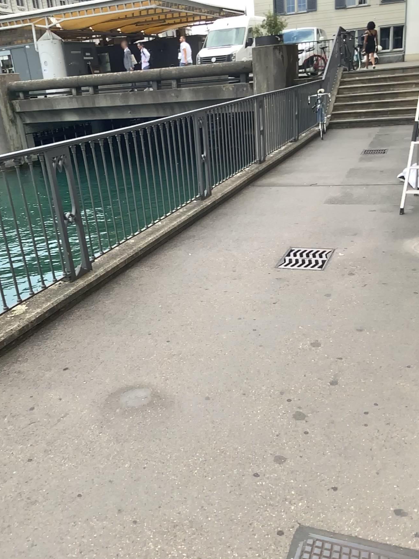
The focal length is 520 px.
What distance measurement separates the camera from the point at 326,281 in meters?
3.90

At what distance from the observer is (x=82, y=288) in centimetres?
408

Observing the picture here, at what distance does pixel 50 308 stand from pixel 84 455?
5.55 feet

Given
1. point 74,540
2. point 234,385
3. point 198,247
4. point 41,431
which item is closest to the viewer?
point 74,540

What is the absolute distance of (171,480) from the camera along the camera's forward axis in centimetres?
209

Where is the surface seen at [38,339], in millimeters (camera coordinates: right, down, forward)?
(-1114, 391, 3343)

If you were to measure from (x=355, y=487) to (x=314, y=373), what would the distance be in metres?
0.81

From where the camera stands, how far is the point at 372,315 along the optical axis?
3281 millimetres

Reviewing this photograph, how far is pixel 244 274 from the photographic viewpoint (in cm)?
417

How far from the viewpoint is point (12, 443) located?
238 cm

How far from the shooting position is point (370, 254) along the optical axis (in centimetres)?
432

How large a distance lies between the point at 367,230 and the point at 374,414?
2876 mm

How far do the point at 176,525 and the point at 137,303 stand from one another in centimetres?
208

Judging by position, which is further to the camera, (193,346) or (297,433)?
(193,346)

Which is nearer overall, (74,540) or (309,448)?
(74,540)

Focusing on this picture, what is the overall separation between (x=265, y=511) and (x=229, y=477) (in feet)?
0.73

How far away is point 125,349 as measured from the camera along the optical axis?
3138 millimetres

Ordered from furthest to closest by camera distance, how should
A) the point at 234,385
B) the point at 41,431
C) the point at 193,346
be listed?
the point at 193,346, the point at 234,385, the point at 41,431

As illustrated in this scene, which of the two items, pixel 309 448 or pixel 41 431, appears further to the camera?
pixel 41 431

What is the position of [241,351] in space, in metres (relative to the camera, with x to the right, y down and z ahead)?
(0.19, 0.42, 3.01)

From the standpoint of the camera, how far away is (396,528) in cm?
179

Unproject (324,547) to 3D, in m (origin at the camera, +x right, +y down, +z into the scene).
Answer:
(0.38, 0.90, 1.74)

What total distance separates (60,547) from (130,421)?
2.33 feet
